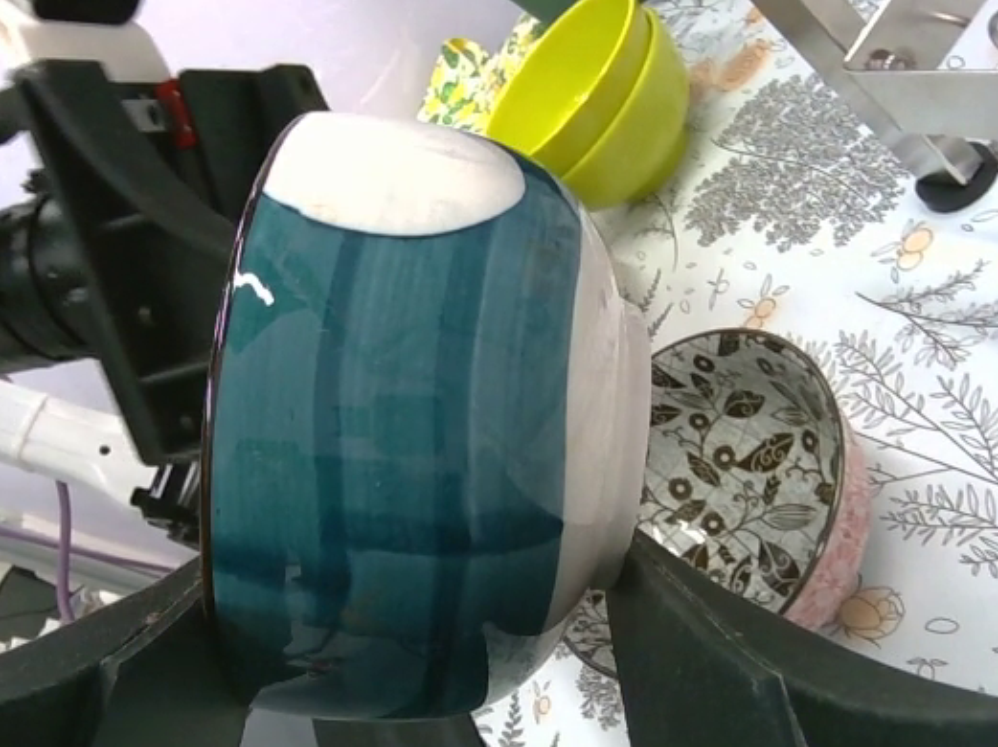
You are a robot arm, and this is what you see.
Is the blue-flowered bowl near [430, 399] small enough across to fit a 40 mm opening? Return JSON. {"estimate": false}
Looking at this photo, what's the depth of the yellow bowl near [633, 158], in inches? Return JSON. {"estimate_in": 14.8}
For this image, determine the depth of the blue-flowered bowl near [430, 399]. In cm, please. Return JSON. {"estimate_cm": 9.5}
